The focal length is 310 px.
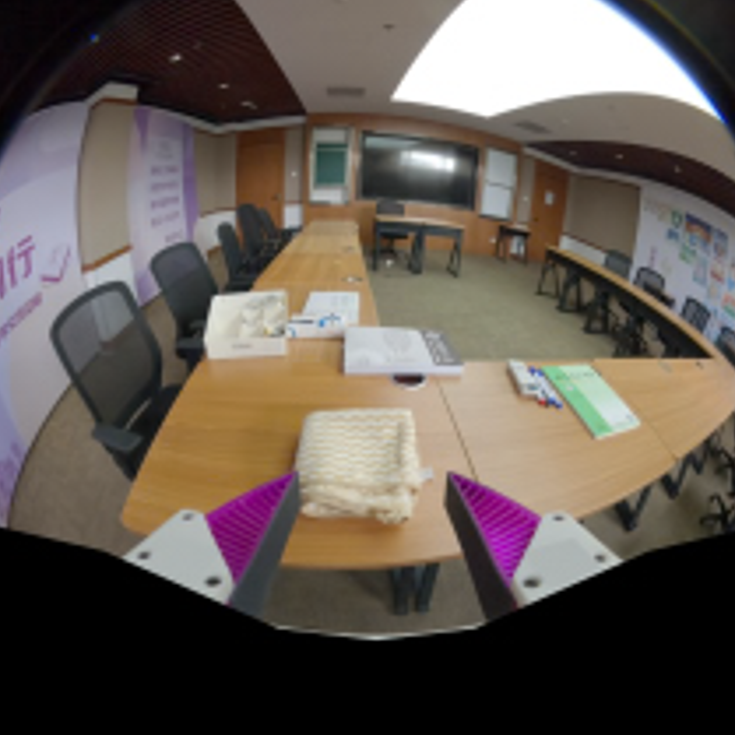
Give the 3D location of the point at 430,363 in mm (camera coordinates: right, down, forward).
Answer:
(148, -8, 710)

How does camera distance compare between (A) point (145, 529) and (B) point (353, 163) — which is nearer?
(A) point (145, 529)

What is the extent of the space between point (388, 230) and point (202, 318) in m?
3.088

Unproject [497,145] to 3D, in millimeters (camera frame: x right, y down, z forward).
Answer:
(2533, -4362, 4459)

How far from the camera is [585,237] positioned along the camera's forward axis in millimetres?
5037

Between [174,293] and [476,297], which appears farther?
[476,297]

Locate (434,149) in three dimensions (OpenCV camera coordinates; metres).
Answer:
(1.215, -4.057, 4.574)

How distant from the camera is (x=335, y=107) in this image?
3.701 m

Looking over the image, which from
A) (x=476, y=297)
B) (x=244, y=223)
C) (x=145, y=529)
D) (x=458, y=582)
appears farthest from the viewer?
(x=476, y=297)

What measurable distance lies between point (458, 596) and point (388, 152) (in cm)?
605.3

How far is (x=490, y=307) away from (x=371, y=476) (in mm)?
3272

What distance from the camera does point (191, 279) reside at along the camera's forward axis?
4.608ft

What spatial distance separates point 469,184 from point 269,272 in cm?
534.2

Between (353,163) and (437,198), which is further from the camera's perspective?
(437,198)

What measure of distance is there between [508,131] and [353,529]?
6.229 m

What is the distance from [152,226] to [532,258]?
7.113m

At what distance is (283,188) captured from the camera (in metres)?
4.915

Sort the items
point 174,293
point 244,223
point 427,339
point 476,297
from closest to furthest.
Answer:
point 427,339 → point 174,293 → point 244,223 → point 476,297

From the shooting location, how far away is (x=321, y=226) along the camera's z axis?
2.702 m

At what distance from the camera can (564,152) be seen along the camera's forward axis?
12.694 ft

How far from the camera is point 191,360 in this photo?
1.145 m

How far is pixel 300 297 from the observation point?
110.4cm

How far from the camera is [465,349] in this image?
2.388 meters
